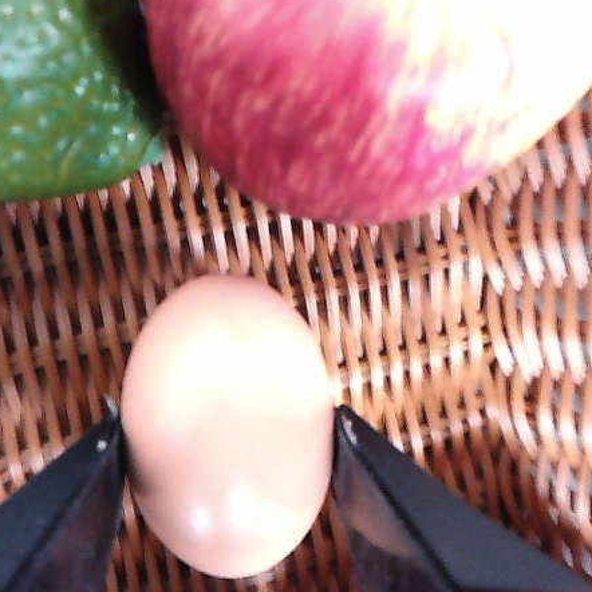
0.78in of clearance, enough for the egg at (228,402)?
No.

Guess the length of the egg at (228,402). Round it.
Around 2in.

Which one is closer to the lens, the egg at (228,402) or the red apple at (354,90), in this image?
The red apple.

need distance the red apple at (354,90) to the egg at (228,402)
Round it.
Around 2in.

